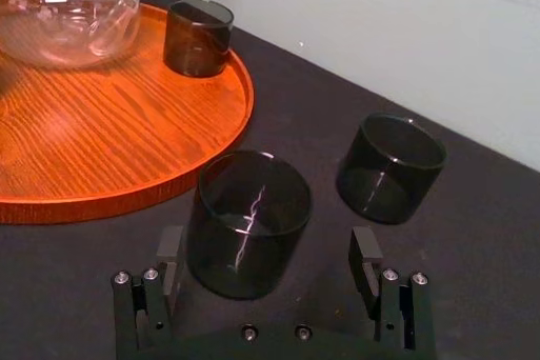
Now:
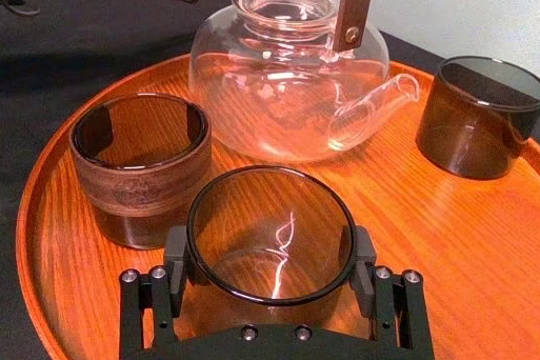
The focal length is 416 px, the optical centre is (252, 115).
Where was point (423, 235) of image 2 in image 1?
[153, 105]
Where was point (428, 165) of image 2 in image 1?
[169, 71]
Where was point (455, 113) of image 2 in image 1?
[179, 32]
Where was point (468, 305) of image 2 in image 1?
[170, 134]
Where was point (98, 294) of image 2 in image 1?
out of view
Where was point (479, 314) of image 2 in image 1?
[175, 137]
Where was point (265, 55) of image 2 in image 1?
out of view
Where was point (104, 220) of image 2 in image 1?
out of view
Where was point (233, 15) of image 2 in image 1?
out of view
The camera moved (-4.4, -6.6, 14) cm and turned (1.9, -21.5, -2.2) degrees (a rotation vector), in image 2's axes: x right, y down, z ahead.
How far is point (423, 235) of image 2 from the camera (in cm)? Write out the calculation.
Same point in image 1: (153, 105)
Lens distortion: small
With the camera's turn undone = (153, 105) rotated by (-1.9, 21.5, 2.2) degrees = (311, 118)
Shift in y = 118 - 235 = -117 px
Pixels from centre = 118 - 115 = 3 px
Depth = (focal length * move down - pixels from centre * move ahead) / shift = (416 * (-6.6) - 3 * 14) / (-117) = (-2745.6 - 42) / (-117) = -2787.6 / (-117) = 23.8 cm
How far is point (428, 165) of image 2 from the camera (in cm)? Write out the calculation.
Same point in image 1: (169, 71)
Lens distortion: small
With the camera's turn undone = (169, 71) rotated by (-1.9, 21.5, 2.2) degrees = (328, 85)
Shift in x = 328 - 428 = -100 px
Pixels from centre = 328 - 252 = 76 px
Depth = (focal length * move right - pixels from centre * move ahead) / shift = (416 * (-4.4) - 76 * 14) / (-100) = (-1830.4 - 1064) / (-100) = -2894.4 / (-100) = 28.9 cm
